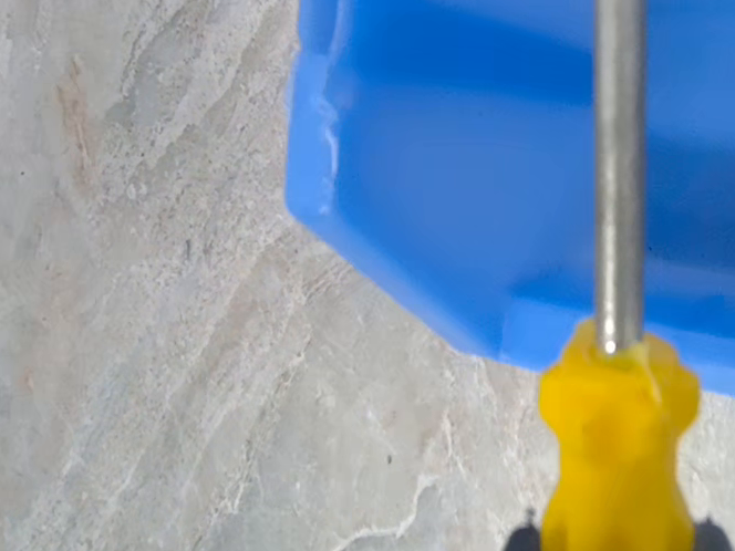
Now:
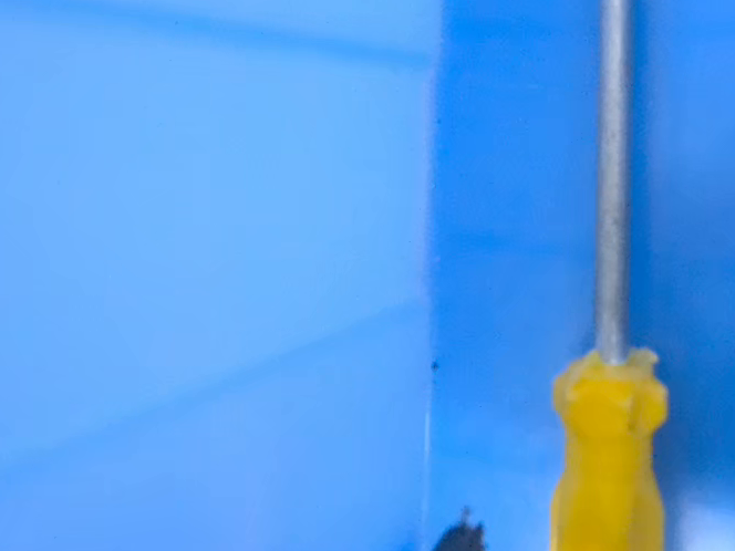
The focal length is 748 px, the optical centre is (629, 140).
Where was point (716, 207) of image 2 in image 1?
out of view
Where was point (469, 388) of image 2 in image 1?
out of view
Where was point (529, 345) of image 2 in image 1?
out of view
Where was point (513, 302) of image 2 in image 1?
out of view
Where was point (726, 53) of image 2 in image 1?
out of view
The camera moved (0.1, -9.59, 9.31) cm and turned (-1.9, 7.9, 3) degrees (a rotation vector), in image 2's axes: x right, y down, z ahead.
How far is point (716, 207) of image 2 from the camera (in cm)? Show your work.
Match in image 1: out of view, so can't triangulate
Estimated depth: about 11.5 cm
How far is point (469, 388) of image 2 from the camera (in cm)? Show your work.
Match in image 1: out of view, so can't triangulate
Estimated depth: about 12.7 cm
